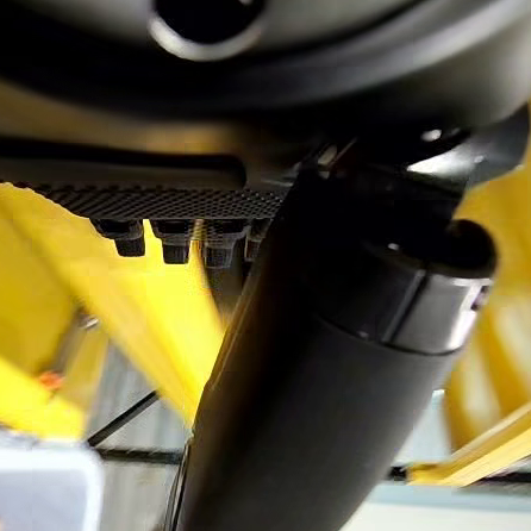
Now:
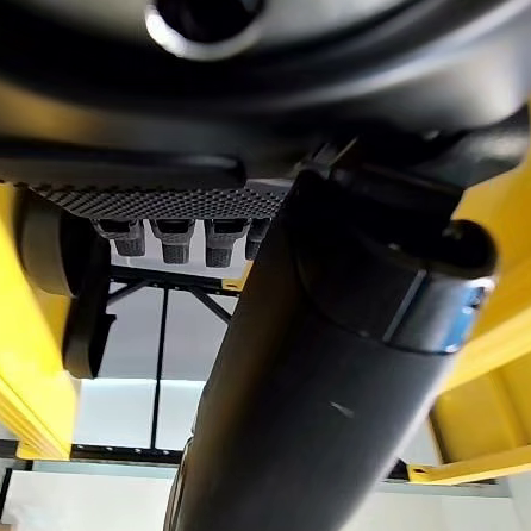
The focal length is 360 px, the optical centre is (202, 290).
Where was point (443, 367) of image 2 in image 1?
on the gripper
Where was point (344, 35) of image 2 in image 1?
on the gripper
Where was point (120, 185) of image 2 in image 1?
on the gripper
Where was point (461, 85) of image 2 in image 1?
on the gripper
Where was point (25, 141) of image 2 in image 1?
on the gripper
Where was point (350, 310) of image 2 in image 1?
on the gripper
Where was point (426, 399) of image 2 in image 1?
on the gripper
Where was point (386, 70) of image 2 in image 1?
on the gripper
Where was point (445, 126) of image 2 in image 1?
on the gripper
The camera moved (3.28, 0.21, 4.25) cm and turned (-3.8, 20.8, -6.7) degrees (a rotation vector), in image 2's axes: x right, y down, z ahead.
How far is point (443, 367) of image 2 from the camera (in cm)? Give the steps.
In image 1: it moves with the camera, so can't triangulate
Depth ≈ 6.2 cm
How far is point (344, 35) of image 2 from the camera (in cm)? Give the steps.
In image 1: it moves with the camera, so can't triangulate
Depth ≈ 4.8 cm
